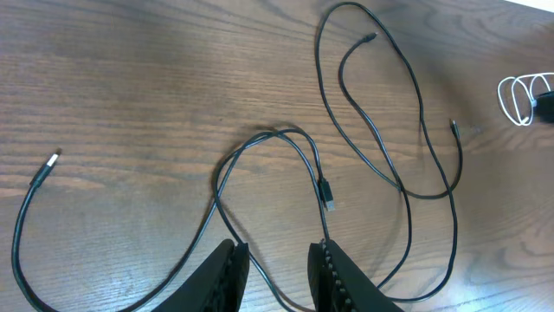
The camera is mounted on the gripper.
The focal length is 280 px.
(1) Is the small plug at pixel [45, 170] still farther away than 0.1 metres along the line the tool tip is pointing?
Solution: yes
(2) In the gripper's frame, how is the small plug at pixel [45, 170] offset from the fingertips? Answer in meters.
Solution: Using the gripper's own axes, the move from the fingertips to the small plug at pixel [45, 170] is 0.231 metres left, 0.061 metres down and 0.169 metres forward.
